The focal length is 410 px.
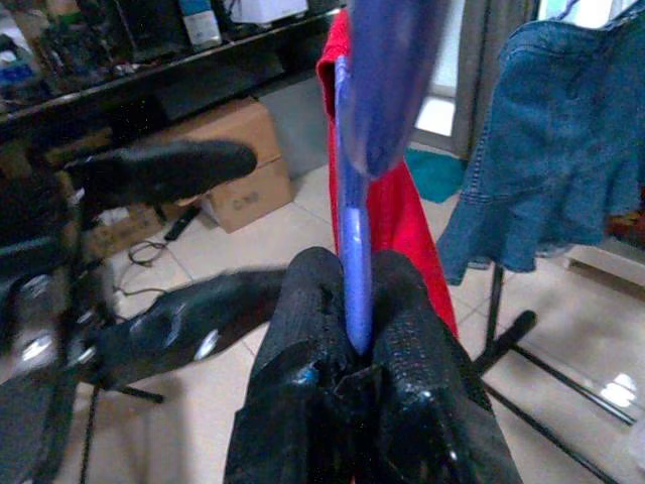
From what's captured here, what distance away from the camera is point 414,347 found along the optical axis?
0.06 meters

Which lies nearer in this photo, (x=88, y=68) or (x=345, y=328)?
(x=345, y=328)

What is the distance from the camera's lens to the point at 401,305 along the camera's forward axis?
71mm

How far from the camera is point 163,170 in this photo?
0.17 metres

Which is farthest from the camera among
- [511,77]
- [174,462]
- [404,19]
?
[174,462]

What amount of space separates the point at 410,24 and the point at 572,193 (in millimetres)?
640

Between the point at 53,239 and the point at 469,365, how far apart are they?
4.91 inches

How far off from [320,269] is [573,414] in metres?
1.02

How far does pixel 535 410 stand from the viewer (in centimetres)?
87.6

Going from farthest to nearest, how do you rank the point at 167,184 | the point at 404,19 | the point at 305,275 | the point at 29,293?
the point at 167,184 → the point at 29,293 → the point at 305,275 → the point at 404,19

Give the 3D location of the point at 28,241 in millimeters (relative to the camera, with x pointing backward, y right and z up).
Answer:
(-124, -89, -2)

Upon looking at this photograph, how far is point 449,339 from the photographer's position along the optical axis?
68 mm

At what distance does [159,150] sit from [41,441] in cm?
11.2

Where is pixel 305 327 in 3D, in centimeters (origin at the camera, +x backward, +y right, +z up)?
(-6.4, -0.3, -1.4)

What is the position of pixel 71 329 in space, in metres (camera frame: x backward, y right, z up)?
(-0.125, -0.077, -0.028)

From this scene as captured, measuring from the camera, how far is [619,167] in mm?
581

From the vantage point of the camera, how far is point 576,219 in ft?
1.98

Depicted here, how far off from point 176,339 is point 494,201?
0.54 metres

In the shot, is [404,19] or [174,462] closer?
[404,19]

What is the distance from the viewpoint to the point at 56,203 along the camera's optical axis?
0.14 m

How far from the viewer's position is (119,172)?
17.1cm

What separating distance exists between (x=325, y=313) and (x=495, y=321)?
93.1 cm

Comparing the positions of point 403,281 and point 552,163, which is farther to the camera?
point 552,163
